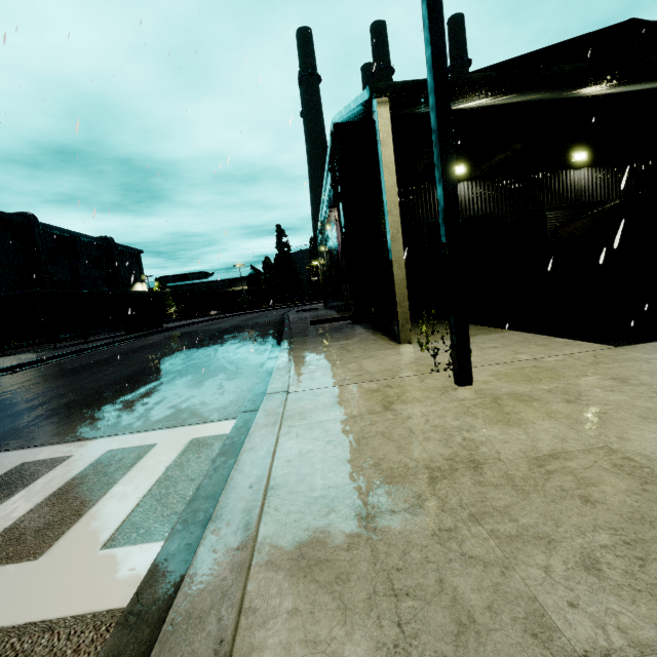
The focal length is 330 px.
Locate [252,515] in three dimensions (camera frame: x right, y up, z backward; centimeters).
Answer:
(-48, -119, -208)

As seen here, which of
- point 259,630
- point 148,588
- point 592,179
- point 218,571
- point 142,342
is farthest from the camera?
point 142,342

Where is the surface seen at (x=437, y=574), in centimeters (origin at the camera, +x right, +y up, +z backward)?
(51, -114, -153)

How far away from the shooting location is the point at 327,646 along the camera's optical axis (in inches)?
50.3

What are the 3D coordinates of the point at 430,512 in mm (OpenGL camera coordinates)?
(603, -1088, -1940)

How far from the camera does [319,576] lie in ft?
5.24

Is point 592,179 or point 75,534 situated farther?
point 592,179

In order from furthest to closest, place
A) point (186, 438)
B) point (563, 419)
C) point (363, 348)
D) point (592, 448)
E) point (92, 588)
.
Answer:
1. point (363, 348)
2. point (186, 438)
3. point (563, 419)
4. point (592, 448)
5. point (92, 588)

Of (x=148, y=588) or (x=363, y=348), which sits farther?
(x=363, y=348)

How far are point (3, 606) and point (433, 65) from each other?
5.86 metres

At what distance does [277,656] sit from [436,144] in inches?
178

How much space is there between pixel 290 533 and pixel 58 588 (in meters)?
1.54

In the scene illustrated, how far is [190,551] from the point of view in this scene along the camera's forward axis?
214 cm

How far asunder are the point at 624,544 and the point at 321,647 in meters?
1.48

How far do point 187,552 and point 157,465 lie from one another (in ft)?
5.67

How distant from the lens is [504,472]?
224 cm

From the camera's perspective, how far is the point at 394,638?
1.28m

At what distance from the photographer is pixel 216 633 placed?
1354 mm

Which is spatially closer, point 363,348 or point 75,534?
point 75,534

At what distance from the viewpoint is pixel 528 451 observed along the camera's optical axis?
246cm

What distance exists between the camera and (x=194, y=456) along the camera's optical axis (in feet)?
12.1

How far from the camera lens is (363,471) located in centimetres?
246

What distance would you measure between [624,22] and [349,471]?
20.1 meters
